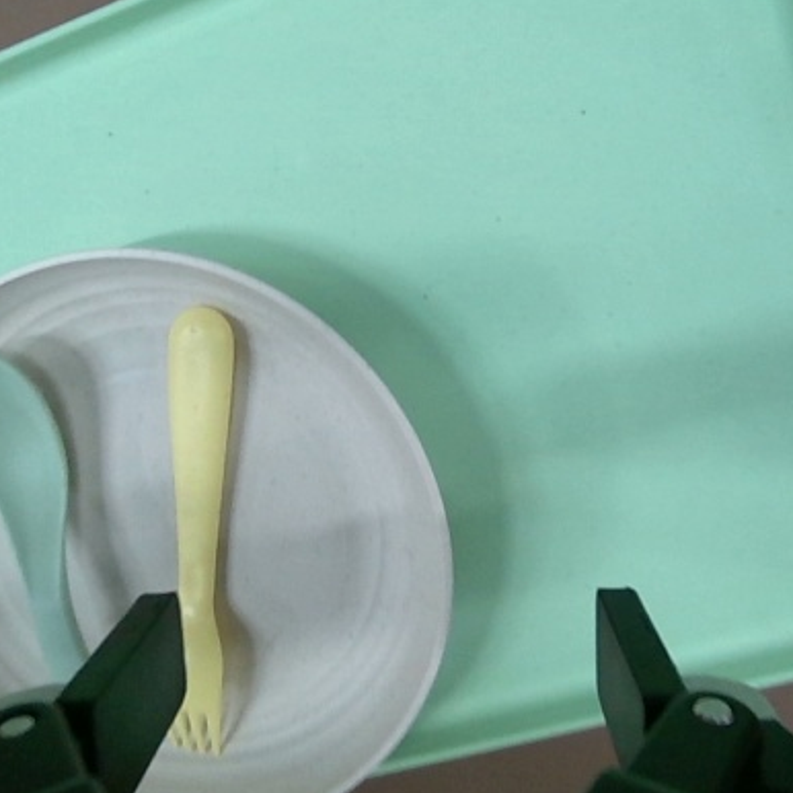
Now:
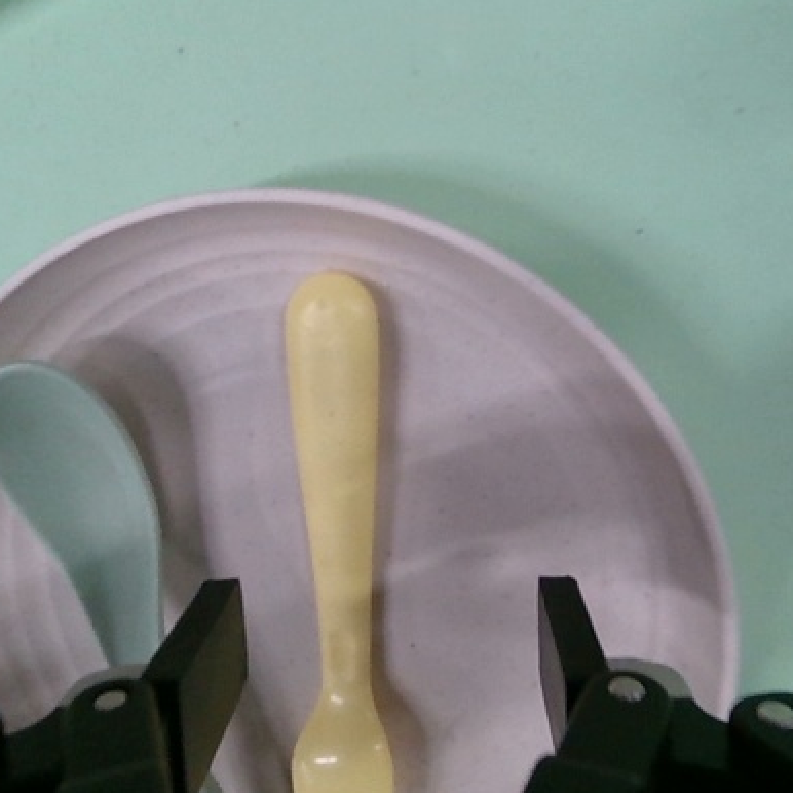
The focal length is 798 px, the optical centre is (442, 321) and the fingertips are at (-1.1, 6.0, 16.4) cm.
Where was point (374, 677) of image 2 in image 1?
[216, 599]
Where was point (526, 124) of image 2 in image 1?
[351, 213]
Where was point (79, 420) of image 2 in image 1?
[14, 397]
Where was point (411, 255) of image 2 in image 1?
[258, 302]
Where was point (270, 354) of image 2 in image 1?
[158, 359]
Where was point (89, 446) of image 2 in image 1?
[21, 417]
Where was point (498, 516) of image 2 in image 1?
[312, 489]
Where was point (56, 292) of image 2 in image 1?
[4, 303]
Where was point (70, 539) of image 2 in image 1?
[3, 483]
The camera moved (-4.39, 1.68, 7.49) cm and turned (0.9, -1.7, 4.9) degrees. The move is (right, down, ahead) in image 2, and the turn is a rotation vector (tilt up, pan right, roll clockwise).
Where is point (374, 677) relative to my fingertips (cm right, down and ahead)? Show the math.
Same point in image 1: (216, 599)
Lens distortion: small
With the camera's turn undone = (216, 599) rotated by (-0.9, 1.7, -4.9) degrees = (265, 628)
Disparity in x = 265 − 374 = -109 px
Pixels from centre = 265 − 442 = -177 px
Depth = (focal length × move right − pixels from centre × move ahead) / disparity = (798 × (-4.39) − (-177) × 7.49) / (-109) = (-3503.22 − (-1325.73)) / (-109) = -2177.49 / (-109) = 20.0 cm
Right of the camera = (x − centre x) × depth / focal length = (374 − 442) × 20.0 / 798 = -1.7 cm
Down from the camera = (y − centre y) × depth / focal length = (677 − 321) × 20.0 / 798 = 8.9 cm
From the fingertips = (right, down, depth) − fingertips = (-1.7, 8.9, 20.0) − (-1.1, 6.0, 16.4) = (-0.6, 2.9, 3.6) cm
Would the fingertips close on that exact spot? no
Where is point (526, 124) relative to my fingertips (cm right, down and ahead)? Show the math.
Same point in image 1: (351, 213)
Lens distortion: small
With the camera's turn undone = (351, 213) rotated by (-0.9, 1.7, -4.9) degrees = (367, 233)
Disparity in x = 367 − 526 = -159 px
Pixels from centre = 367 − 442 = -75 px
Depth = (focal length × move right − pixels from centre × move ahead) / disparity = (798 × (-4.39) − (-75) × 7.49) / (-159) = (-3503.22 − (-561.75)) / (-159) = -2941.47 / (-159) = 18.5 cm
Right of the camera = (x − centre x) × depth / focal length = (526 − 442) × 18.5 / 798 = 1.9 cm
Down from the camera = (y − centre y) × depth / focal length = (124 − 321) × 18.5 / 798 = -4.6 cm
From the fingertips = (right, down, depth) − fingertips = (1.9, -4.6, 18.5) − (-1.1, 6.0, 16.4) = (3.0, -10.6, 2.1) cm
Would the fingertips close on that exact spot? no
